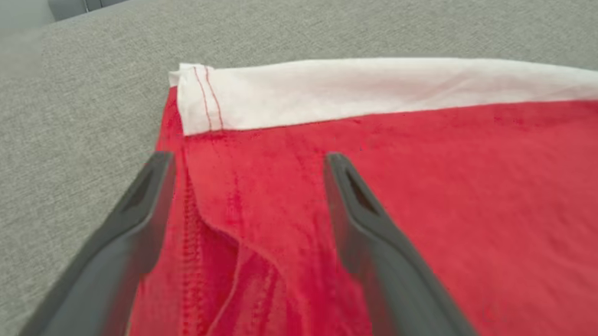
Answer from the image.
farther object (the spot at pixel 106,263 | the spot at pixel 305,156): The spot at pixel 305,156
nearest to cam (the spot at pixel 553,202|the spot at pixel 383,53): The spot at pixel 553,202
distance between the spot at pixel 305,156 and the spot at pixel 201,162: 1.5 in
distance camera to the spot at pixel 201,162: 5.3 in
the spot at pixel 116,196 observed depth: 5.3 in
depth reading for the spot at pixel 315,110: 6.1 in
